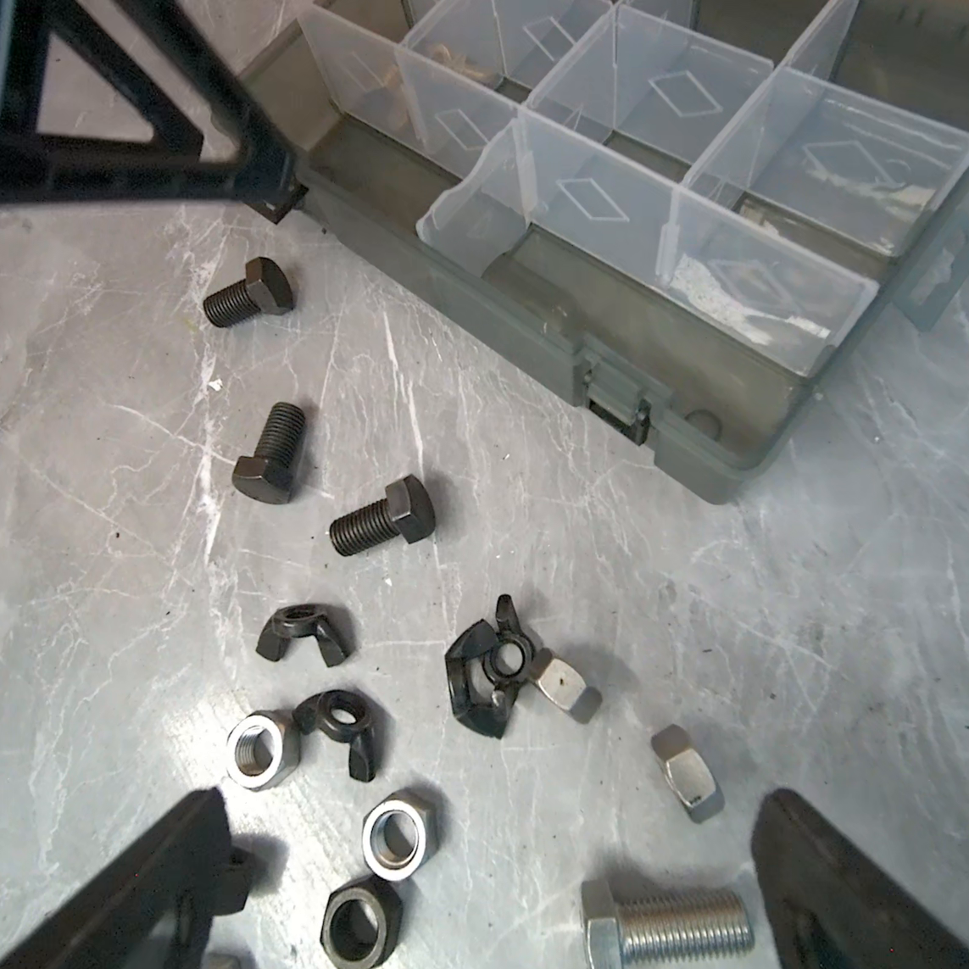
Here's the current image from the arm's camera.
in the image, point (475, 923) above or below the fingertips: below
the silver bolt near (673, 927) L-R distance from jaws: right: 6 cm
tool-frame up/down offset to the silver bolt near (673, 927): down: 10 cm
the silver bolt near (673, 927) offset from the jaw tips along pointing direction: 4 cm
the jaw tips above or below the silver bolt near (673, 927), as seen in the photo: above
